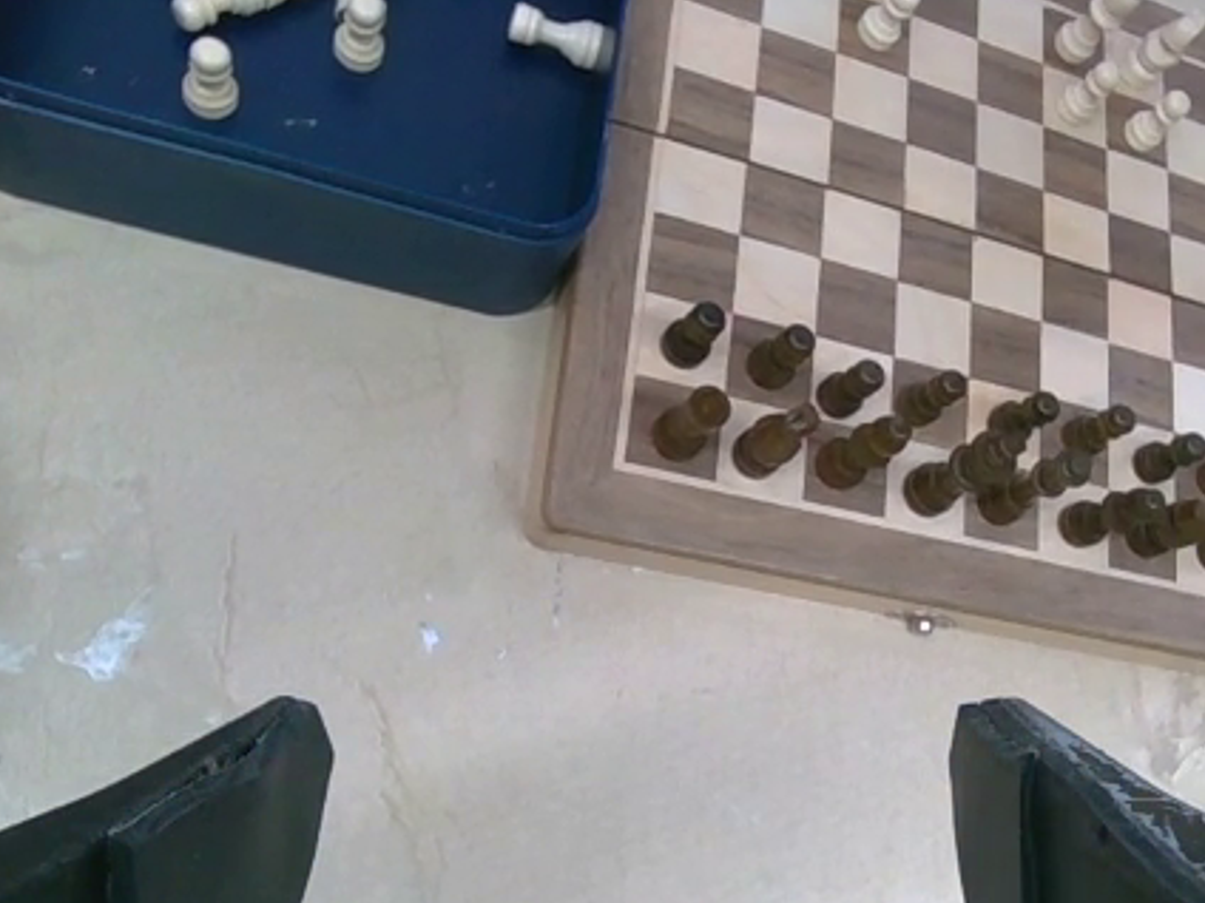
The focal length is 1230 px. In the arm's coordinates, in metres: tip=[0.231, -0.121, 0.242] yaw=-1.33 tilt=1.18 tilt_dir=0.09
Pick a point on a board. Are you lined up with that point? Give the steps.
Board: pixel (862, 194)
Where the gripper would land if lowered straight down: (402, 843)
Offset right in the picture ~ 0.140 m
Offset up in the picture ~ 0.229 m
Picture right, in the arm's axes = (cos(yaw), sin(yaw)) = (cos(-1.33), sin(-1.33)) = (0.238, -0.971)
Picture up, in the arm's axes = (-sin(yaw), cos(yaw)) = (0.971, 0.238)
Move = offset right * picture right + offset up * picture up = 0.140 * (0.238, -0.971) + 0.229 * (0.971, 0.238) = (0.256, -0.081) m
Target = tip + move = (0.231, -0.121) + (0.256, -0.081) = (0.487, -0.202) m
Distance to move = sqrt(0.256**2 + (-0.081)**2) = 0.269 m
Lined up (within 0.02 m)? 0.269 >= 0.02, so no
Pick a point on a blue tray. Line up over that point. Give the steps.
Blue tray: pixel (285, 194)
Where the gripper would land if lowered straight down: (402, 843)
Offset right in the picture ~ -0.053 m
Offset up in the picture ~ 0.173 m
Picture right, in the arm's axes = (cos(yaw), sin(yaw)) = (cos(-1.33), sin(-1.33)) = (0.238, -0.971)
Picture up, in the arm's axes = (-sin(yaw), cos(yaw)) = (0.971, 0.238)
Move = offset right * picture right + offset up * picture up = -0.053 * (0.238, -0.971) + 0.173 * (0.971, 0.238) = (0.155, 0.093) m
Target = tip + move = (0.231, -0.121) + (0.155, 0.093) = (0.386, -0.028) m
Distance to move = sqrt(0.155**2 + 0.093**2) = 0.181 m
Lined up already (within 0.02 m)? 0.181 >= 0.02, so no
